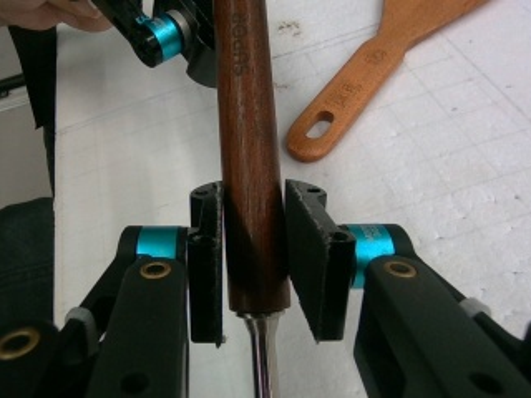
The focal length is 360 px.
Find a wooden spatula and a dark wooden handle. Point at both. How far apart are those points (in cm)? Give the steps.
Wooden spatula: at (414, 17), depth ≈ 21.8 cm
Dark wooden handle: at (254, 223), depth ≈ 8.6 cm
Difference in the image plane ≈ 16.0 cm
Depth difference = 21.8 - 8.6 = 13.2 cm
Total distance = √(difference in the image plane² + depth difference²) = √(16.0² + 13.2²) = 20.7 cm
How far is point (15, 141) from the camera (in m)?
1.203
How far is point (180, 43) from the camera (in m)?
0.133
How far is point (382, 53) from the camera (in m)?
0.205
